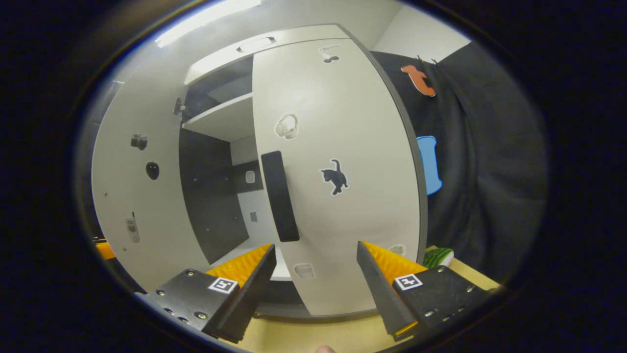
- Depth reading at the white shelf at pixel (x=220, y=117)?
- Its depth is about 33 cm.
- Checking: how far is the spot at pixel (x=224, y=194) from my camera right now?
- About 45 cm.
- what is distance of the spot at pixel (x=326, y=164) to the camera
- 24 cm, roughly.
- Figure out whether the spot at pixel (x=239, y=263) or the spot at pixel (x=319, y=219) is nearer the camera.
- That's the spot at pixel (x=239, y=263).
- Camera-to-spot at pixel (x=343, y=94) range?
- 23 cm or so.
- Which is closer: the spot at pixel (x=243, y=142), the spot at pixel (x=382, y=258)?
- Looks like the spot at pixel (x=382, y=258).
